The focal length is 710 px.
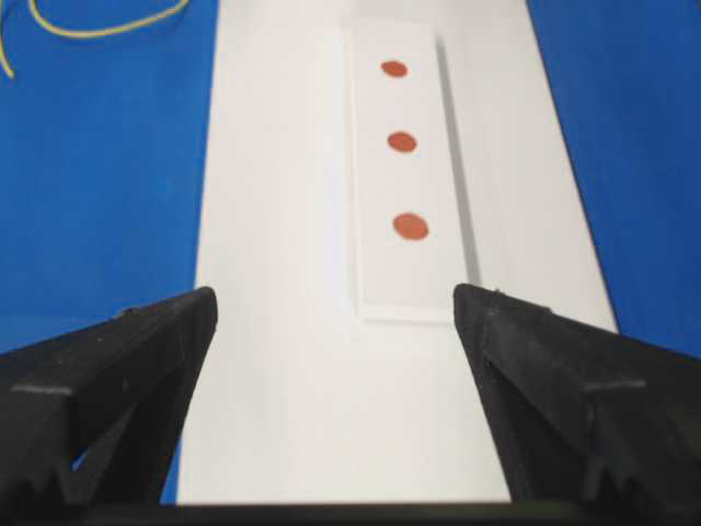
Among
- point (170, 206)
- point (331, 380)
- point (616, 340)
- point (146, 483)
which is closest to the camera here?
point (616, 340)

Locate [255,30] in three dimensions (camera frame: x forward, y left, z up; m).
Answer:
(0.475, 0.060, 0.162)

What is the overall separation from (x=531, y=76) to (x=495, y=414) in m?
0.40

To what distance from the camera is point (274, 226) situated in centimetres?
38.7

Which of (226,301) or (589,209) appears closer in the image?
(226,301)

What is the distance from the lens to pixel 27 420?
0.08 m

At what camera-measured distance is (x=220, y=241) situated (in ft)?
1.23

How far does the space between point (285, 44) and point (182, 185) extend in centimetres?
13.5

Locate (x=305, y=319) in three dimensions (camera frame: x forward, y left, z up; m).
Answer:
(0.356, 0.020, -0.023)

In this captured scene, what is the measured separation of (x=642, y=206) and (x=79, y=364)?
400mm

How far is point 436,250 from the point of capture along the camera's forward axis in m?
0.37

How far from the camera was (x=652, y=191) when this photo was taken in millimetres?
433

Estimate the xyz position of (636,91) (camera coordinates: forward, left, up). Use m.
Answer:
(0.477, -0.195, 0.122)

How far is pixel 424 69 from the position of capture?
451mm

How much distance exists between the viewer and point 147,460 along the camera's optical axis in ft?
0.41

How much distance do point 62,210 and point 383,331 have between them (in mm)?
182

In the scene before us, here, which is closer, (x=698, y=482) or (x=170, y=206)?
(x=698, y=482)

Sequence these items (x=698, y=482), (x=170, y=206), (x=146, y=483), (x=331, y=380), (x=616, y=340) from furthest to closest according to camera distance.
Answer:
(x=170, y=206) > (x=331, y=380) > (x=146, y=483) > (x=616, y=340) > (x=698, y=482)

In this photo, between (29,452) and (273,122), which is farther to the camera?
(273,122)

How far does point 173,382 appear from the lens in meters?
0.13

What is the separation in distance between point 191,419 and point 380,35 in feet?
0.92

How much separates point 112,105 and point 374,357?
221mm

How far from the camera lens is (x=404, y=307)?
0.35 meters
